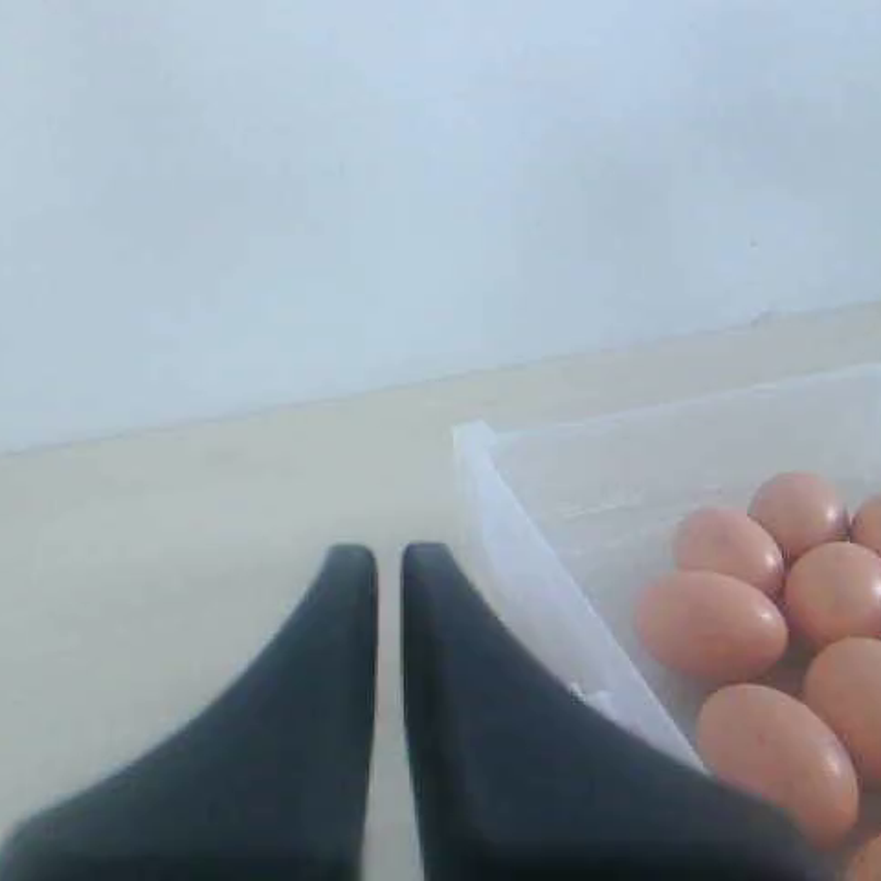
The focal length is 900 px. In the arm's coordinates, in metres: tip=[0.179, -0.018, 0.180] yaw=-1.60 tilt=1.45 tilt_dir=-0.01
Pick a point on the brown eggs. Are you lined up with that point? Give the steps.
Brown eggs: pixel (713, 626)
Spot straight below the gripper: below the picture
Offset right in the picture ≈ 0.099 m
Offset up in the picture ≈ 0.166 m
Picture right, in the arm's axes = (cos(yaw), sin(yaw)) = (cos(-1.60), sin(-1.60)) = (-0.029, -1.000)
Picture up, in the arm's axes = (-sin(yaw), cos(yaw)) = (1.000, -0.029)
Move = offset right * picture right + offset up * picture up = 0.099 * (-0.029, -1.000) + 0.166 * (1.000, -0.029) = (0.163, -0.104) m
Target = tip + move = (0.179, -0.018) + (0.163, -0.104) = (0.342, -0.122) m
Distance to move = sqrt(0.163^2 + (-0.104)^2) = 0.193 m
Lined up (within 0.02 m)? 0.193 >= 0.02, so no
